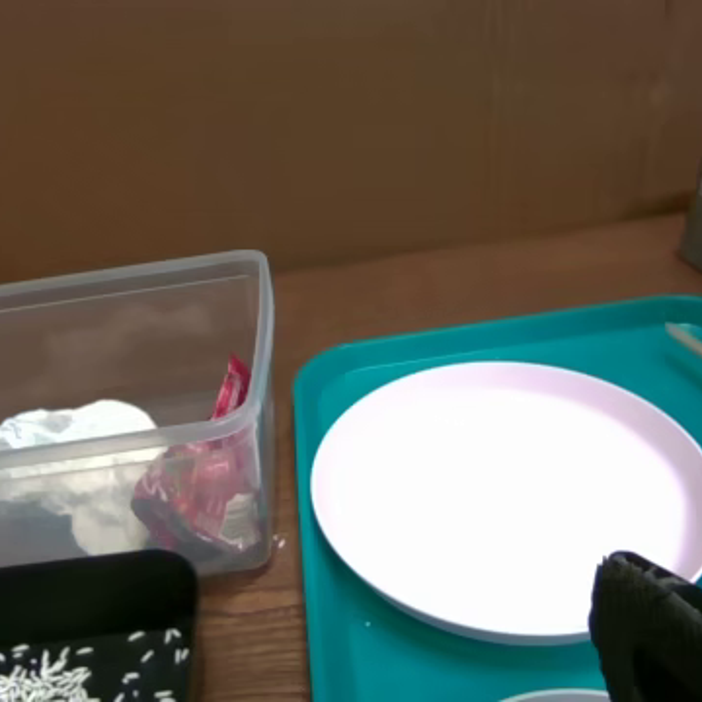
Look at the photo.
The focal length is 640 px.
**My fingers vs the white plate at pixel (x=506, y=468): how far apart, left to right?**
112 millimeters right

**Would moving the gripper 300 millimeters in its pointing direction leave it still before the white plate at pixel (x=506, y=468)? Write 1 for yes and 0 for no.**
0

